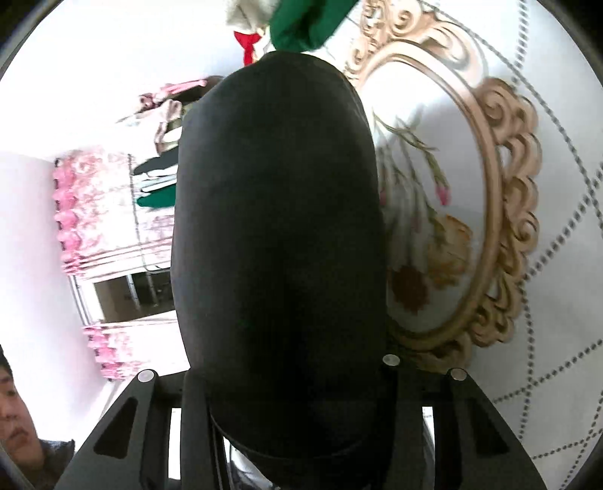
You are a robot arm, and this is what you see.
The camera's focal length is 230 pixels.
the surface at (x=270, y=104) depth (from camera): 6.4 cm.
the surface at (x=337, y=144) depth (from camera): 6.8 cm.
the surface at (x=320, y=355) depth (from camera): 6.3 cm.
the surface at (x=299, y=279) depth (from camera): 6.3 cm.
